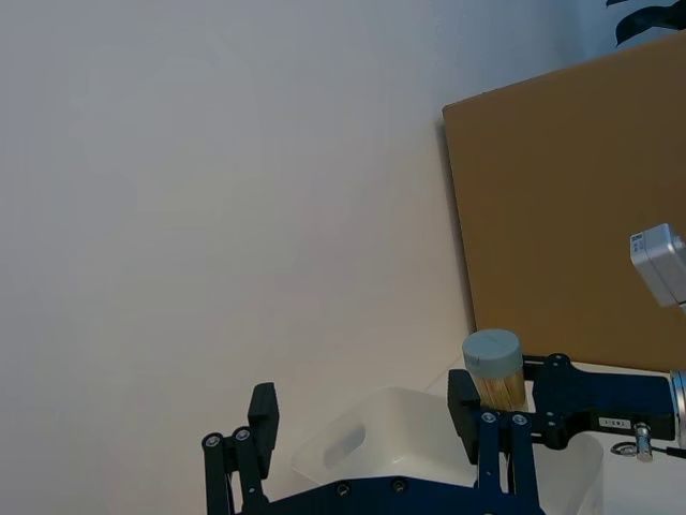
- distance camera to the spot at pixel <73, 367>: 38.7 centimetres
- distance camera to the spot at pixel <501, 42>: 107.5 centimetres
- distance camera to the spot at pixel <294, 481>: 56.2 centimetres
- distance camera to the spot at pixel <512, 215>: 78.9 centimetres
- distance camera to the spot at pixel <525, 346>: 83.5 centimetres
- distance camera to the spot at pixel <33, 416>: 36.5 centimetres
